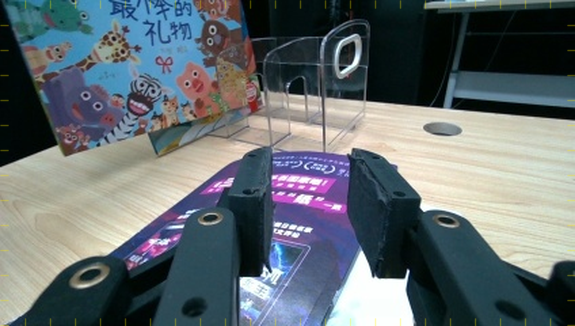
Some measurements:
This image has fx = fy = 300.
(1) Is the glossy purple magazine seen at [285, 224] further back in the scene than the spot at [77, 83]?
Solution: Nope.
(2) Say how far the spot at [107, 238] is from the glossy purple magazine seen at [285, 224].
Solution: It's about 7.3 in.
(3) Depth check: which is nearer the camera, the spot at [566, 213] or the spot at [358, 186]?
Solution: Pretty sure it's the spot at [358, 186].
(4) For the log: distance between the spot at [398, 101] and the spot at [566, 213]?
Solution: Approximately 61.8 in.
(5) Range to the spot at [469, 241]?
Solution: Somewhere near 2.5 in.
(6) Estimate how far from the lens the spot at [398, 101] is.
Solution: It's 67.6 in away.
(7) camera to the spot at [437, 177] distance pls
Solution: 12.5 in, roughly.
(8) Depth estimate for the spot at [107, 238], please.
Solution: Estimated at 10.9 in.
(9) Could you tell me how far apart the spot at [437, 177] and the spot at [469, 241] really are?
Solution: About 11.1 in apart.
